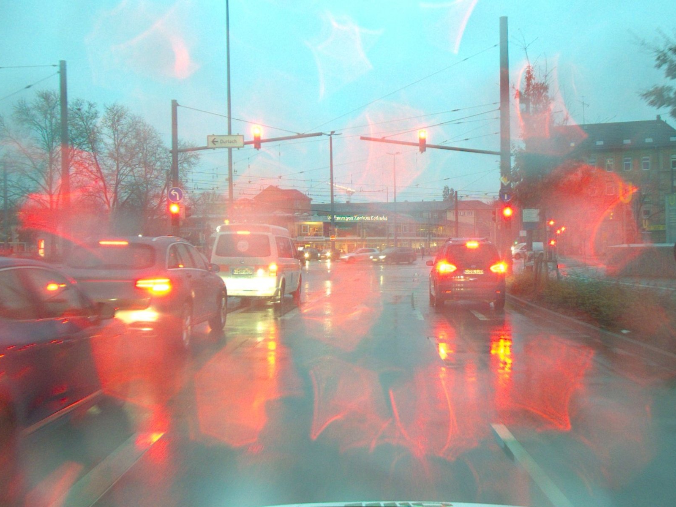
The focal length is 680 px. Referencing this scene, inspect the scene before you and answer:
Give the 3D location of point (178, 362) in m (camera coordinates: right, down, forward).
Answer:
(-2.15, 1.39, 9.27)

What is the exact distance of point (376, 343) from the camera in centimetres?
1125

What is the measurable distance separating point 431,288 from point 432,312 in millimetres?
583

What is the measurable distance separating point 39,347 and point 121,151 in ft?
80.4

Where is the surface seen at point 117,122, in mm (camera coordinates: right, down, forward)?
(-8741, -4963, 27367)

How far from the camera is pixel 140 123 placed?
2750 cm

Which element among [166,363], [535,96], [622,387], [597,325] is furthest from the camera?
[535,96]

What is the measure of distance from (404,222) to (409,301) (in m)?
1.96

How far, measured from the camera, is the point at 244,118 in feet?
92.5

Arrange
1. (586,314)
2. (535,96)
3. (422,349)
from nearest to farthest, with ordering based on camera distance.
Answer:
(586,314) < (422,349) < (535,96)

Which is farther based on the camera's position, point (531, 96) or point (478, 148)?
point (478, 148)

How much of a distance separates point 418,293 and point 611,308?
18.9 ft

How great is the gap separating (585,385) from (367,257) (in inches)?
2353

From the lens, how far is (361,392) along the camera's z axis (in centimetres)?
740

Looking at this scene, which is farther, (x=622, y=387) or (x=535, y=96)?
(x=535, y=96)

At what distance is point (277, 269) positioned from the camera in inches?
701

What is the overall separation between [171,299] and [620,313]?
7.84 metres

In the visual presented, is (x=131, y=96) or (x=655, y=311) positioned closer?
(x=655, y=311)

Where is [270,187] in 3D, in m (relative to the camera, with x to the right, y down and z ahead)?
(-2.81, -2.65, 28.70)

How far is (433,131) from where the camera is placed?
2880 centimetres

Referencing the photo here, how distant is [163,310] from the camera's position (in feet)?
30.5

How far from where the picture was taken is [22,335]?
14.6ft

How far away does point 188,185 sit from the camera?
93.1 ft
